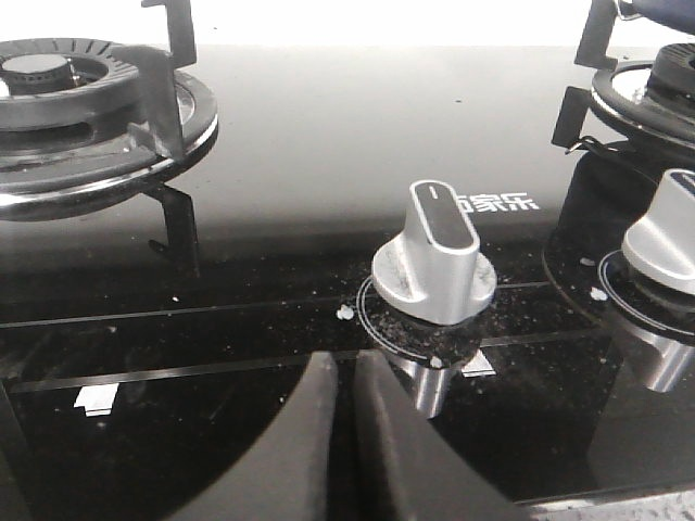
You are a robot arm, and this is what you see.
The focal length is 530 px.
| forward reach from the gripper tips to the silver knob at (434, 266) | 6 cm |
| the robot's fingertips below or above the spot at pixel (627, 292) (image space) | below |
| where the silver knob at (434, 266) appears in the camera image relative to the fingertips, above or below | above |
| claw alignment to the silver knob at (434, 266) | right by 3 cm and up by 0 cm |
